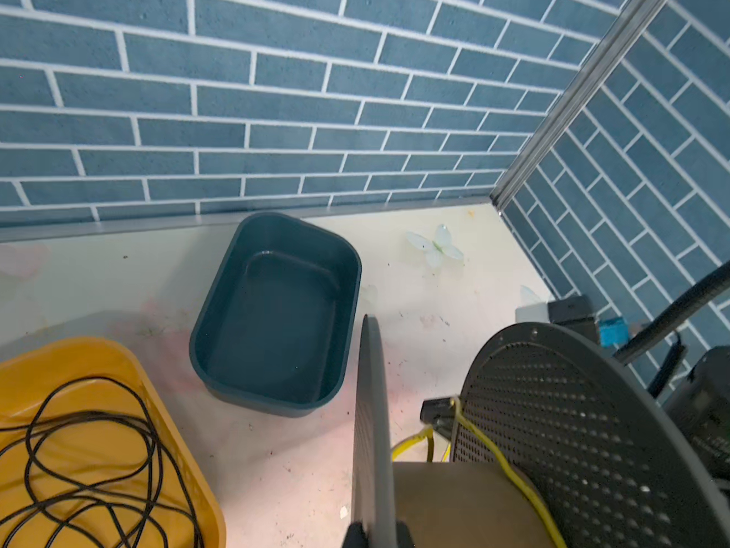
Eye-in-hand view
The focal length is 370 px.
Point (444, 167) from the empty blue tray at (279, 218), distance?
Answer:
roughly 14.6 inches
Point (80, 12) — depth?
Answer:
roughly 14.3 inches
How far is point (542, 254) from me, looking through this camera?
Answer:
roughly 32.2 inches
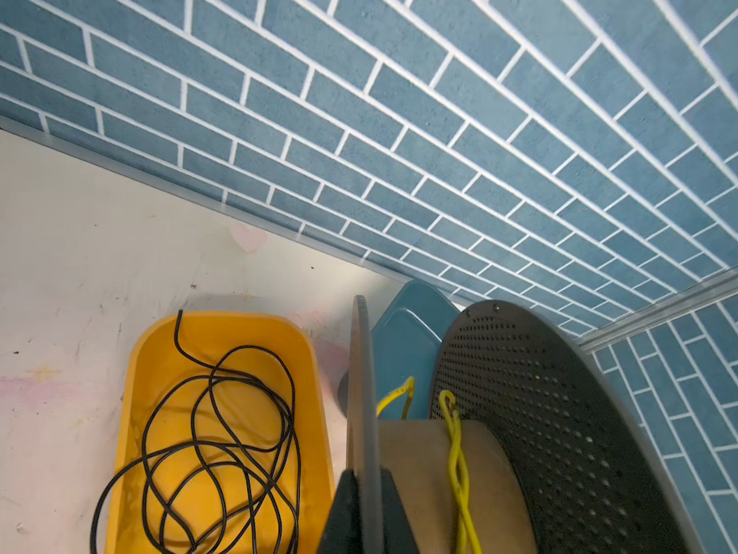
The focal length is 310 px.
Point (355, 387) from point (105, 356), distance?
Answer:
roughly 12.7 inches
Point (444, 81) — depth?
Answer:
roughly 14.6 inches
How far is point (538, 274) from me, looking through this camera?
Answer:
roughly 24.4 inches
